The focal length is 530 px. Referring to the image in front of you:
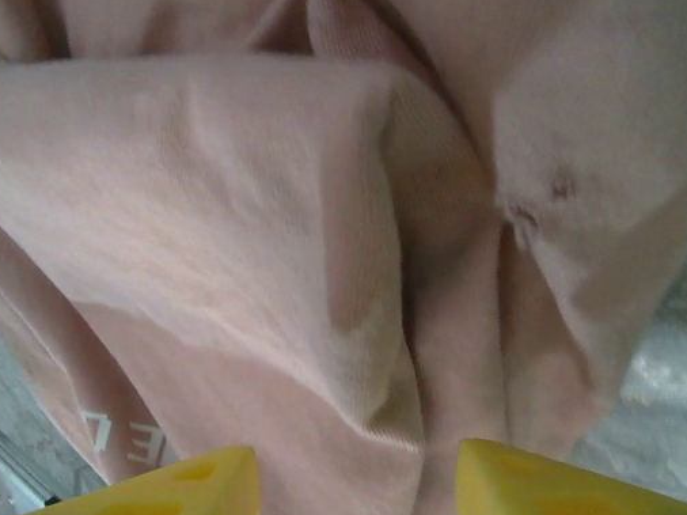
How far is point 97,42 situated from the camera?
159 mm

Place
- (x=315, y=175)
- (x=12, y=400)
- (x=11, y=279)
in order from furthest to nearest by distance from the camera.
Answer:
1. (x=12, y=400)
2. (x=11, y=279)
3. (x=315, y=175)

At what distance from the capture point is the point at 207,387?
0.451 ft

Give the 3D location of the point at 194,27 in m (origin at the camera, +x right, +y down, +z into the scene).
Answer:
(-0.037, -0.058, 0.134)

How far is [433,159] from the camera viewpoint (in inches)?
3.59

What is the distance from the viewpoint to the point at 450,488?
118mm

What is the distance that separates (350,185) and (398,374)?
4.0 centimetres

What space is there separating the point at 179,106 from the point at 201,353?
65mm

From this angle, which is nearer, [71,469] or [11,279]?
[11,279]

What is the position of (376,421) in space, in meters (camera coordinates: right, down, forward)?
(0.006, 0.031, 0.099)

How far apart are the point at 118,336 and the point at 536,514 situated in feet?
0.41

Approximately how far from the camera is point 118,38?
0.495ft

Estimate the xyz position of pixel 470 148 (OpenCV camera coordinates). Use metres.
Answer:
(0.023, -0.019, 0.095)

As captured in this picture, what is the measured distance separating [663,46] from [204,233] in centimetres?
8.0

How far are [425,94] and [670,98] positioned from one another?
0.04 metres

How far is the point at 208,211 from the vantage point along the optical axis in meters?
0.10

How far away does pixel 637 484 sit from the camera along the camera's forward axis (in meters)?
0.12

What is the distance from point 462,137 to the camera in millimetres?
93

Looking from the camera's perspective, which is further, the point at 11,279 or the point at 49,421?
the point at 49,421

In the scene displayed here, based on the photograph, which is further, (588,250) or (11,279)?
(11,279)

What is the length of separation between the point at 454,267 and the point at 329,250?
1.05 inches

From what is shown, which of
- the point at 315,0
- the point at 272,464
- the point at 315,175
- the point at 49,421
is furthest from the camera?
the point at 49,421

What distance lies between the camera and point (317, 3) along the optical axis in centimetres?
10.3
